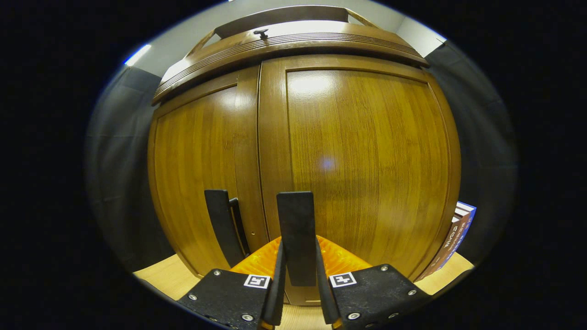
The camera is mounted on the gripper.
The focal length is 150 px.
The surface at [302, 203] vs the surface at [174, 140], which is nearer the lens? The surface at [302, 203]
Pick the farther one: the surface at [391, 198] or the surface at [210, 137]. The surface at [210, 137]
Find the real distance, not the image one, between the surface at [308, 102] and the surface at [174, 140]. 23.5 cm
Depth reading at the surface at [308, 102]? 15.7 cm
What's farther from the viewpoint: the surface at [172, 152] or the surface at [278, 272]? The surface at [172, 152]
